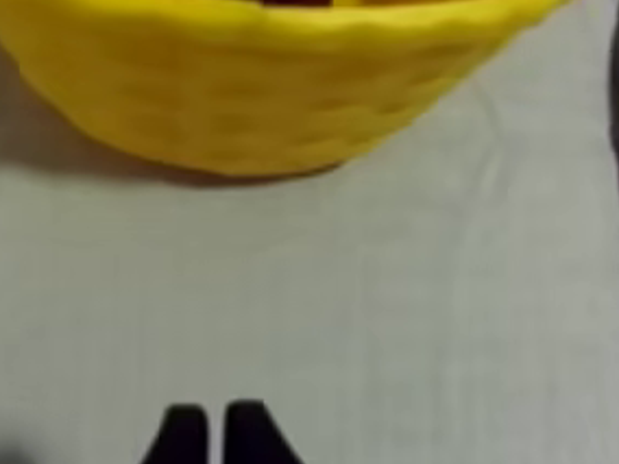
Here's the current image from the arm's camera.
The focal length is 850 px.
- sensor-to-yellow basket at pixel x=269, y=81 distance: 22.3 cm
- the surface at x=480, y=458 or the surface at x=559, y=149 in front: the surface at x=480, y=458
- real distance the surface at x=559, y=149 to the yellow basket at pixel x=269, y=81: 16.1 cm
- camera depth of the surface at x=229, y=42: 20.3 cm
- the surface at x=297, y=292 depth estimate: 29.2 cm
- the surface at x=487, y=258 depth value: 31.1 cm
